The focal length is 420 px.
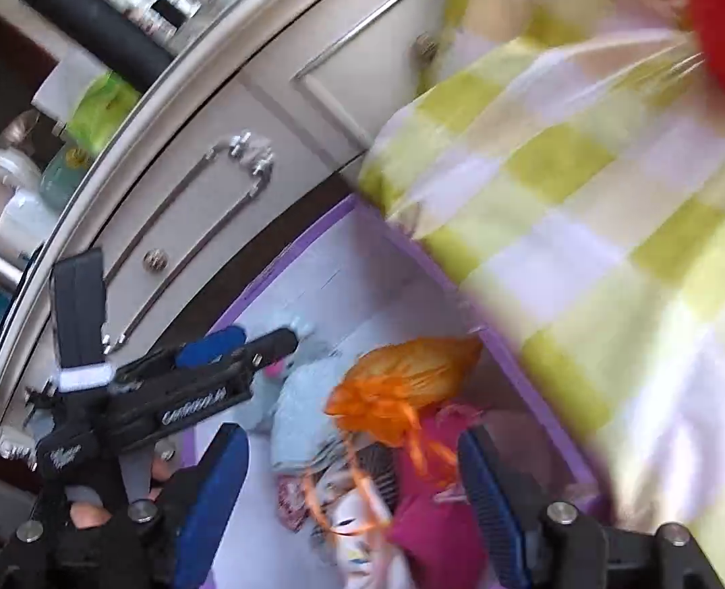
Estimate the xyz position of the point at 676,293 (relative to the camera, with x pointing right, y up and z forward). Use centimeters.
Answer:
(14.8, 0.4, 15.5)

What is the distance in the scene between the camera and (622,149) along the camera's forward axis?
0.212m

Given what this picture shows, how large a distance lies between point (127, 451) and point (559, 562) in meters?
0.183

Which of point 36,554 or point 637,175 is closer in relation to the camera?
point 36,554

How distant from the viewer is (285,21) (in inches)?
13.17

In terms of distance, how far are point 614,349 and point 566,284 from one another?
0.160ft

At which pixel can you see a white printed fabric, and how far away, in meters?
[375,575], 0.210 meters

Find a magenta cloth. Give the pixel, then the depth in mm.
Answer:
[435,548], 211 mm

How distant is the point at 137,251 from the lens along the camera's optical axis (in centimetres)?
45.6

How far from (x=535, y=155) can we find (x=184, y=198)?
14.51 inches

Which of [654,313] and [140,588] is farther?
[654,313]

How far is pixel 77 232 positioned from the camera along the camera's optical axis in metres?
0.395

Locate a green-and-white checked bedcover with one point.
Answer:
(685, 277)

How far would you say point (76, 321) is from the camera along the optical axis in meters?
0.195

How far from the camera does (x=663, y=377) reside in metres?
0.141

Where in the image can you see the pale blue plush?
(309, 409)

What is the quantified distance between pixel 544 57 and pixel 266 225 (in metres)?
0.358

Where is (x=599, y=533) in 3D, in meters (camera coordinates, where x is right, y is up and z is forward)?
(0.047, -0.045, 0.061)

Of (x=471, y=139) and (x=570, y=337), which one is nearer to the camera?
(x=570, y=337)

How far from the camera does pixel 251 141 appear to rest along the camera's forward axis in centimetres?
41.8

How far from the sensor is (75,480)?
0.146 m
